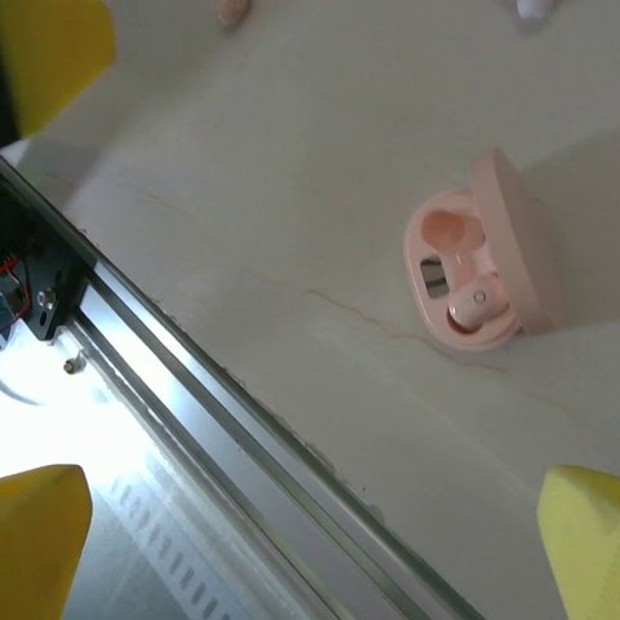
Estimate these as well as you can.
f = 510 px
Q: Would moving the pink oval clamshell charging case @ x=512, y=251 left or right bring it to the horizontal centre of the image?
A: left
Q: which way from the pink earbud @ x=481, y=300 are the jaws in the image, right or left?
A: left
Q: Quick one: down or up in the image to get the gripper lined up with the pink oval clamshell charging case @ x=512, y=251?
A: up
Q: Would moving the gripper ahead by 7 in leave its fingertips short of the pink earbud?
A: no
